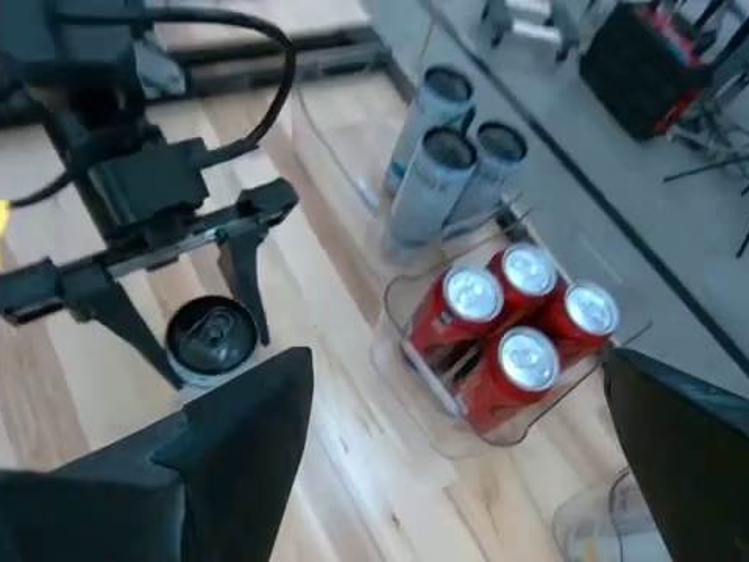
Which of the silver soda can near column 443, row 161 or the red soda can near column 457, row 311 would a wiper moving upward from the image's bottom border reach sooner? the red soda can
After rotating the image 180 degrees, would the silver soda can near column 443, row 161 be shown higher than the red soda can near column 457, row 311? no
